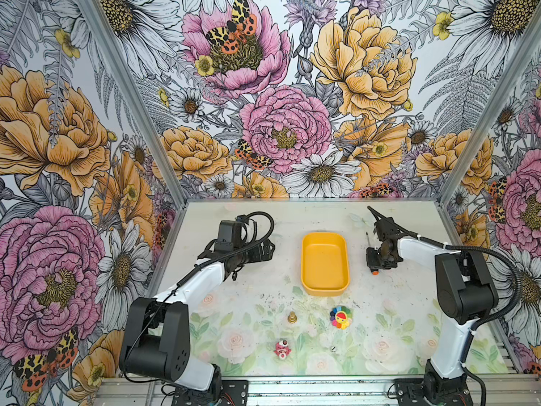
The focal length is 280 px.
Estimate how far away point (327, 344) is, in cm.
84.4
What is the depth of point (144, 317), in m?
0.452
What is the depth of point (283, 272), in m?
1.000
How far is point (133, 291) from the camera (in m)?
0.928
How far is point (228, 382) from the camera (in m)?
0.771
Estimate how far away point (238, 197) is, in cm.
127.9
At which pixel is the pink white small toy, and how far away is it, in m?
(282, 350), 0.788 m
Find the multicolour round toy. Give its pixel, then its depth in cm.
(341, 317), 88.5 cm
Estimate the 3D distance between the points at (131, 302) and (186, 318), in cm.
59.0
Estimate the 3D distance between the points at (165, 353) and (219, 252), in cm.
27.3
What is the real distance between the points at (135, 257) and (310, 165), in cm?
73.2
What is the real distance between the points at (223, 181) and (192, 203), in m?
0.183
